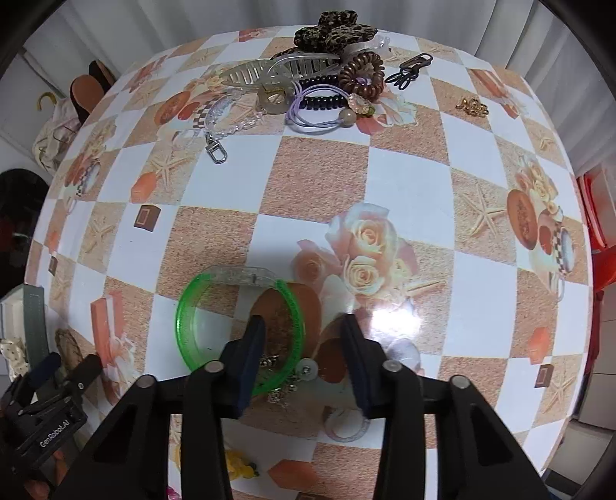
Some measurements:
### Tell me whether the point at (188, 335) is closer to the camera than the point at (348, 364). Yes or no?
No.

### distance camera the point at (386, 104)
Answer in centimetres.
About 16.0 cm from the camera.

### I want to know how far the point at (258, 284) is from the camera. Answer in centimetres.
Its depth is about 13.7 cm.

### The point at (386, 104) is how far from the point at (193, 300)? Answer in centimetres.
Around 21.2 cm, point to point.

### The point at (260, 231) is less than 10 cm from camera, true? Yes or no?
No.

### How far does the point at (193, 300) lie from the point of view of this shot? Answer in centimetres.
Its depth is about 13.4 cm.

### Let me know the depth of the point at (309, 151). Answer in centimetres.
It's about 15.4 cm away.

